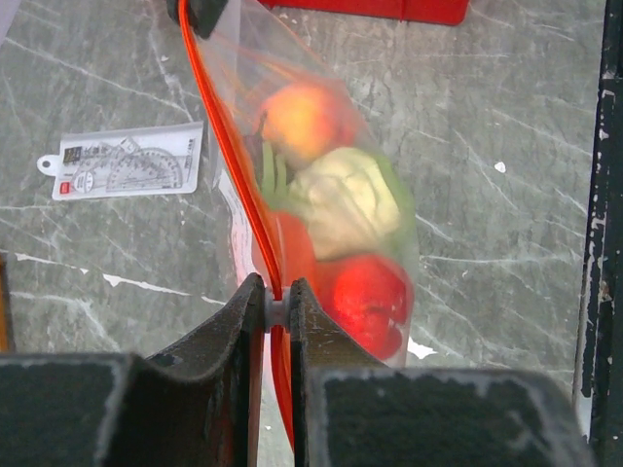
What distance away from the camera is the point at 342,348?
0.084 meters

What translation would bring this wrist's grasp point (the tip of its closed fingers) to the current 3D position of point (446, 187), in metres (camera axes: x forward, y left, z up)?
(0.235, -0.132, 0.060)

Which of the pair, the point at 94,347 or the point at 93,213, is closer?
the point at 94,347

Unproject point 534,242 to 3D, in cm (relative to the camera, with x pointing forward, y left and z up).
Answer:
(35.7, -18.7, -0.8)

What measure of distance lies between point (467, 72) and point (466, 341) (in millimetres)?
254

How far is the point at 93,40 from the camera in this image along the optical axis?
0.514m

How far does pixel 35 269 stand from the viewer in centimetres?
43.7

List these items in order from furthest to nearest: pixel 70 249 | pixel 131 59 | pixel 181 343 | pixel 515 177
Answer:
pixel 131 59 → pixel 70 249 → pixel 515 177 → pixel 181 343

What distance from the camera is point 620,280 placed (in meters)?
0.337

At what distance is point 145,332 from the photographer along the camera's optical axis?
0.396 m

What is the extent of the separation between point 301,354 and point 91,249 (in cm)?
41.8

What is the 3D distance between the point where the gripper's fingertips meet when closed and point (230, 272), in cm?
25.8

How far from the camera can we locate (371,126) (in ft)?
1.356

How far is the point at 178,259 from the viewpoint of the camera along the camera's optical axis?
0.411 metres

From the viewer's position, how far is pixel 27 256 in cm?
44.3

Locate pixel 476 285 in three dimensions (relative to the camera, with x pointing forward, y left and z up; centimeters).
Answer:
(35.6, -13.8, -4.4)

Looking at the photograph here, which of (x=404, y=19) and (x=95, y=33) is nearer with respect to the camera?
(x=404, y=19)

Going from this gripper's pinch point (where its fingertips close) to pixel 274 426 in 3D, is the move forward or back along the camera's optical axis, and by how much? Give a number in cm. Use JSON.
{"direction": "forward", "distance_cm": 20.4}

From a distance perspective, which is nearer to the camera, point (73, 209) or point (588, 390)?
point (588, 390)

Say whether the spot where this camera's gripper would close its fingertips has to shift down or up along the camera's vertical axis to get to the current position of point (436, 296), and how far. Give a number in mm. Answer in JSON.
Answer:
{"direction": "down", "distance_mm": 35}

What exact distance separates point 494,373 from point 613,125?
431mm

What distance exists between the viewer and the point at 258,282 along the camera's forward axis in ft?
0.442

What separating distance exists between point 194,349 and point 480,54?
0.429 m

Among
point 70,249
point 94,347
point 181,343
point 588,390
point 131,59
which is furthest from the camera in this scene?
point 131,59

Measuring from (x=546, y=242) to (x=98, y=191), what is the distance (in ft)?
1.442

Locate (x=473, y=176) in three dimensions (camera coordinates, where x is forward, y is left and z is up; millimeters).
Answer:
(382, -145, 51)

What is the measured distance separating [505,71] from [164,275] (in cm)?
38.4
